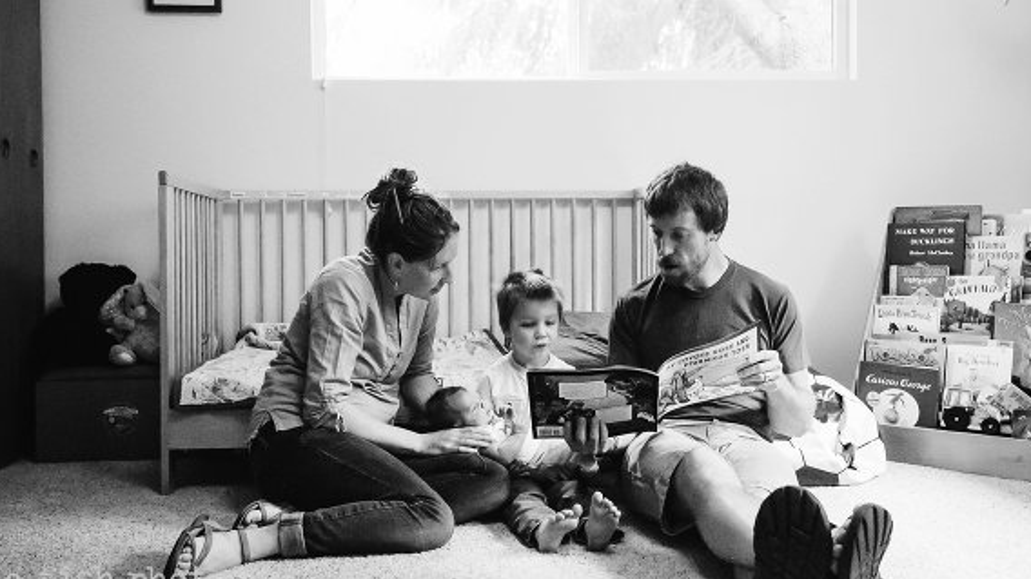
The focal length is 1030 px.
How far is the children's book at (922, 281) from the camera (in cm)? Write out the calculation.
Endpoints: (889, 277), (948, 280)
Real size: about 16.5 cm
Size in pixels = sqrt((948 - 889)^2 + (280 - 277)^2) = 59 px
Depth = focal length * real size / size in pixels = 1030 * 16.5 / 59 = 288.1 cm
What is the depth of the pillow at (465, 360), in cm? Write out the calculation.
Endpoints: (435, 352), (506, 352)
Real size: about 19.7 cm
Size in pixels = 506 - 435 = 71 px
Depth = focal length * real size / size in pixels = 1030 * 19.7 / 71 = 285.8 cm
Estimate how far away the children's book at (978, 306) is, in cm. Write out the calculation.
Endpoints: (942, 298), (1010, 298)
Real size: about 17.9 cm
Size in pixels = 1010 - 942 = 68 px
Depth = focal length * real size / size in pixels = 1030 * 17.9 / 68 = 271.1 cm
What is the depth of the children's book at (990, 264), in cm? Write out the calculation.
Endpoints: (965, 261), (1022, 261)
Real size: about 15.2 cm
Size in pixels = 1022 - 965 = 57 px
Depth = focal length * real size / size in pixels = 1030 * 15.2 / 57 = 274.7 cm
